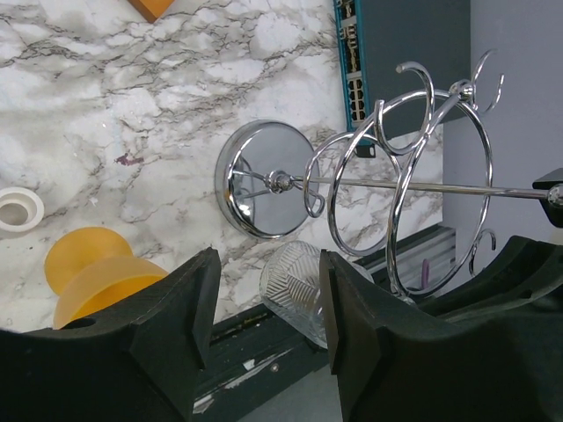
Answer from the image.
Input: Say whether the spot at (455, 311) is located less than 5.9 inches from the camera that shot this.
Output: no
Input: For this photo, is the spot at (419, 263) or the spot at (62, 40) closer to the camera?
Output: spot at (62, 40)
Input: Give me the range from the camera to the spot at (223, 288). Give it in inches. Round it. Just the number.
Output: 17
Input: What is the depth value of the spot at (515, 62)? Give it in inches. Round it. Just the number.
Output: 23
